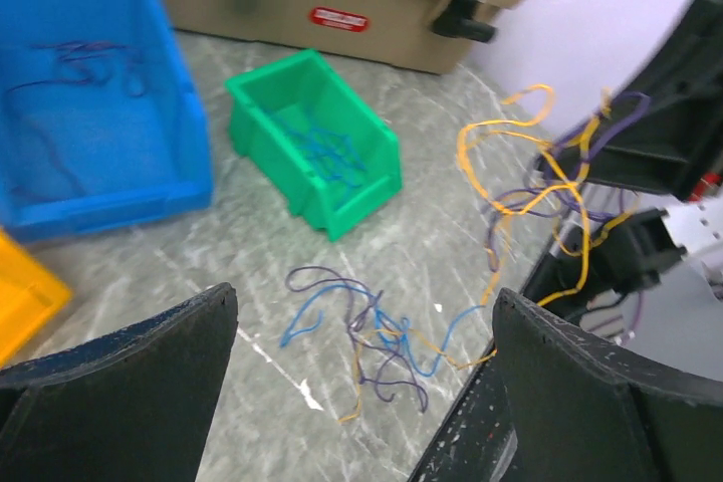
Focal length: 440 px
> Relative to the yellow bin at (12, 303), is the camera's pointing error a rightward one? Format: JSON
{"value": "yes"}
> Would the centre of the photo get closer to the blue bin at (83, 117) if the blue bin at (83, 117) were nudged slightly rightward? Format: JSON
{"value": "yes"}
